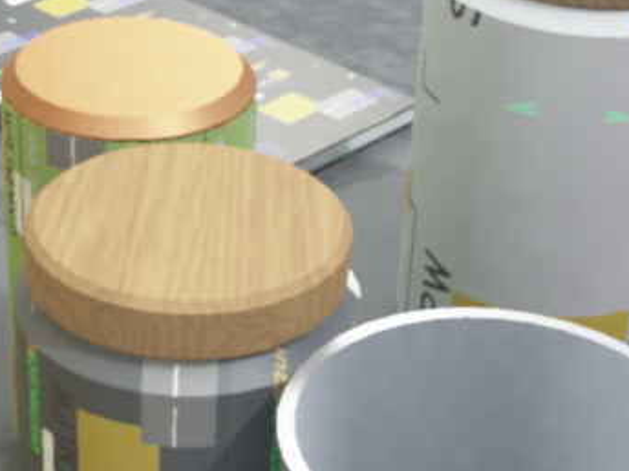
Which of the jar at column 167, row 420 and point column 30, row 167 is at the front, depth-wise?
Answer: The jar at column 167, row 420.
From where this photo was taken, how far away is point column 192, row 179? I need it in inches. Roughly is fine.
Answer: 16 in.
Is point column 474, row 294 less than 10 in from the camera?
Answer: No.
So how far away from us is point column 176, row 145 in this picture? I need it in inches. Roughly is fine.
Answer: 17 in.
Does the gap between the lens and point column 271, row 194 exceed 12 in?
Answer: Yes.
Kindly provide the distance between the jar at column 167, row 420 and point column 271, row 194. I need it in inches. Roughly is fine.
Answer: 2 in.
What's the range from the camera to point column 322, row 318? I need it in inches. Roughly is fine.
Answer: 15 in.
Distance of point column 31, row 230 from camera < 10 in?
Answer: No.
